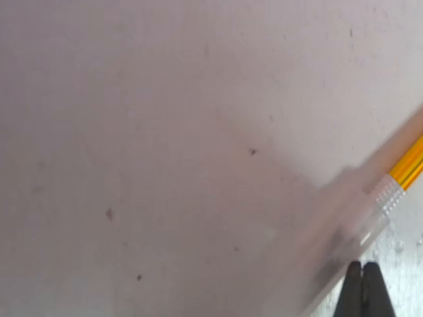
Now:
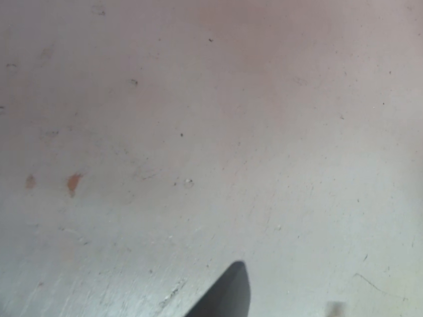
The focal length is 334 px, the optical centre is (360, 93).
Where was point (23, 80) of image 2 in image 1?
out of view
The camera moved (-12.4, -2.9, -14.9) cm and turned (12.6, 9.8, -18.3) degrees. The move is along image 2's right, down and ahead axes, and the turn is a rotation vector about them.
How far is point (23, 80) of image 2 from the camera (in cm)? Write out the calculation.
Same point in image 1: out of view, so can't triangulate
Depth by eye ≈ 12.1 cm
